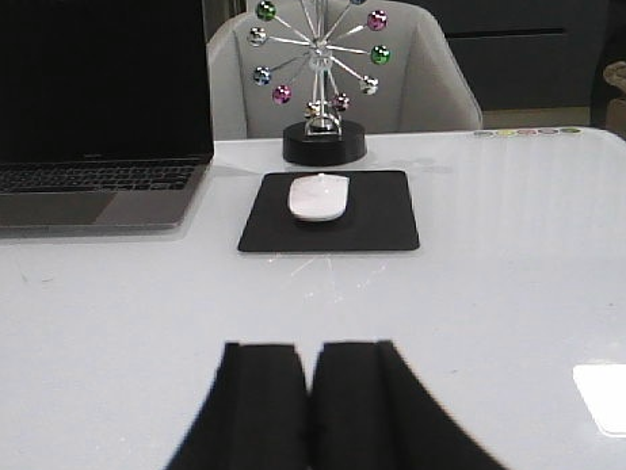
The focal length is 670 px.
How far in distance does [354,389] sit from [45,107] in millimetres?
804

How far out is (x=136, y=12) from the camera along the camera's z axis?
0.776 metres

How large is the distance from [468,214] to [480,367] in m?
0.246

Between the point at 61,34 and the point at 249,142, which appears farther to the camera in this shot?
the point at 249,142

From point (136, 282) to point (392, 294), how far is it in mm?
211

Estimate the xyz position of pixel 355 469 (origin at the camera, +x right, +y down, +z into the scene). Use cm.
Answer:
(0.6, 3.1, 8.9)

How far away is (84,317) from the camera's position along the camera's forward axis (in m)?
0.507

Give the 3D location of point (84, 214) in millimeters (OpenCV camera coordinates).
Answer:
(-229, -20, 666)

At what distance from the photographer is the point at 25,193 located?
72.8cm

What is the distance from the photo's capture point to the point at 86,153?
0.828 meters

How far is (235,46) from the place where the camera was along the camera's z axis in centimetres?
102.7

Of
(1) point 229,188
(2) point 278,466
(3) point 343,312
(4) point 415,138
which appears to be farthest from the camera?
(4) point 415,138

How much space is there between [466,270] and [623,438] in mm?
199

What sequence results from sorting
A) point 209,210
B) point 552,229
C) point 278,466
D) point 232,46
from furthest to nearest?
1. point 232,46
2. point 209,210
3. point 552,229
4. point 278,466

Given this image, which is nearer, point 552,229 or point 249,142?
point 552,229

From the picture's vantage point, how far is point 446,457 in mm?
86

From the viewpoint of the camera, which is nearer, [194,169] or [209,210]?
[209,210]

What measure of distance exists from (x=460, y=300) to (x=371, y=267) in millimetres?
84

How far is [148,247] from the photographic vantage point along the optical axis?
24.15 inches

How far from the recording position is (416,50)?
997mm

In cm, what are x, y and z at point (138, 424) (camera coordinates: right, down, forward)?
(-10.3, 11.2, 39.7)

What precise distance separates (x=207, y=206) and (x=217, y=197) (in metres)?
0.026

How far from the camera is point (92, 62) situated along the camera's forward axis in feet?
2.607
